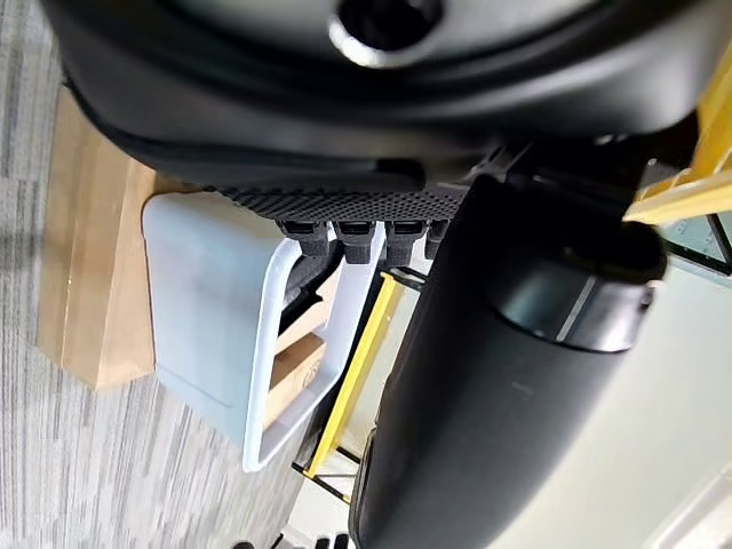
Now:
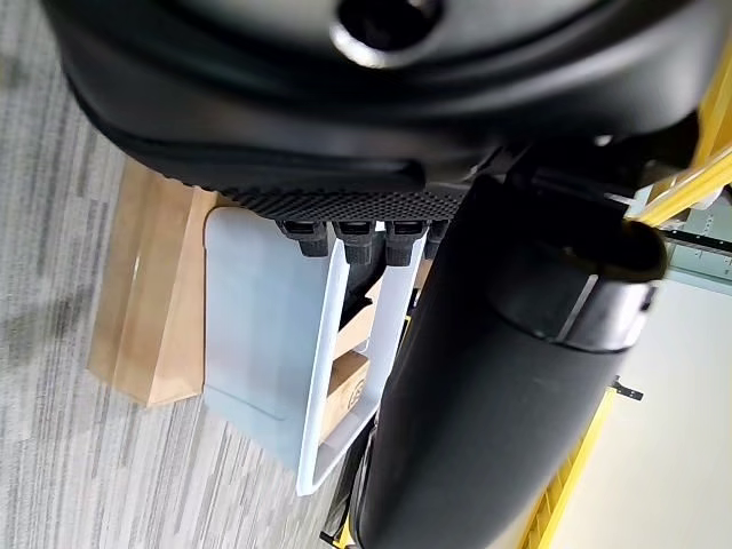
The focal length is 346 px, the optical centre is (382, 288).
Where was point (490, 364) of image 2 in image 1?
on the gripper
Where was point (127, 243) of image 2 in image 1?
[62, 225]
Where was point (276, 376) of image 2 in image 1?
[221, 369]
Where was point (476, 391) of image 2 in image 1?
on the gripper
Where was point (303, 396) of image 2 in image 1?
[246, 391]
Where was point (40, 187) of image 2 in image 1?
out of view
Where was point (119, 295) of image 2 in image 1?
[59, 278]
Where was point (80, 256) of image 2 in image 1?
[13, 240]
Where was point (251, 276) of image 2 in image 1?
[192, 272]
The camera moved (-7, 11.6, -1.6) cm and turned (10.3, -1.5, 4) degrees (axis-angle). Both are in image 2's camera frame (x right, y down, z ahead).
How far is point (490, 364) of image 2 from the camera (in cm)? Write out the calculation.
Match in image 1: it moves with the camera, so can't triangulate
Depth by eye ≈ 5.9 cm
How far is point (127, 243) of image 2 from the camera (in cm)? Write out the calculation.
Match in image 1: (62, 225)
Lens distortion: small
Corrected for the turn = (62, 225) rotated by (-10.3, 1.5, -4) degrees = (80, 310)
Disparity in y = 310 - 243 = 67 px
Pixels from centre = 310 - 288 = 22 px
Depth = (focal length · move down - pixels from centre · move ahead) / disparity = (346 · 11.6 - 22 · (-1.6)) / 67 = (4013.6 - (-35.2)) / 67 = 4048.8 / 67 = 60.4 cm
